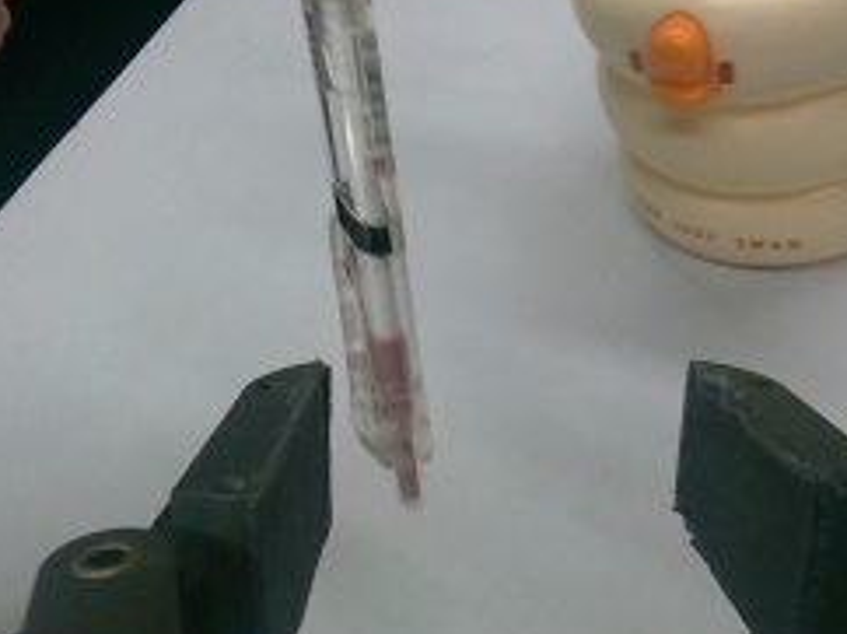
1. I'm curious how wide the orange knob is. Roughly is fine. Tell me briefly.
Roughly 16 mm.
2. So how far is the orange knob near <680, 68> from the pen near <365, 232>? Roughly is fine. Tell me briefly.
Straight line: 89 mm.
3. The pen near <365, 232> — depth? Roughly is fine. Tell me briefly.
Approximately 133 mm.
